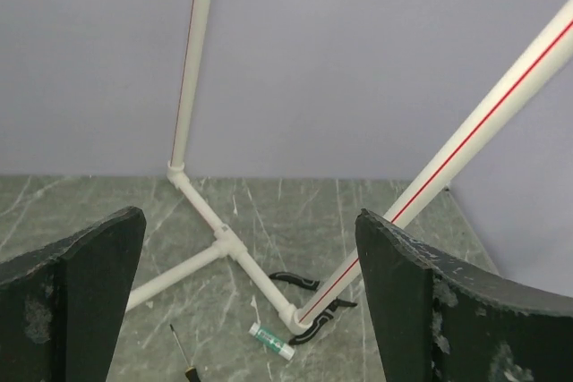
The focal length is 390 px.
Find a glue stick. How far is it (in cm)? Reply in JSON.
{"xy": [258, 332], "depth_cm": 64.3}
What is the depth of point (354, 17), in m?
0.628
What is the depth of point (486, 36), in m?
0.716
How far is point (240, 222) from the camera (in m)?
0.791
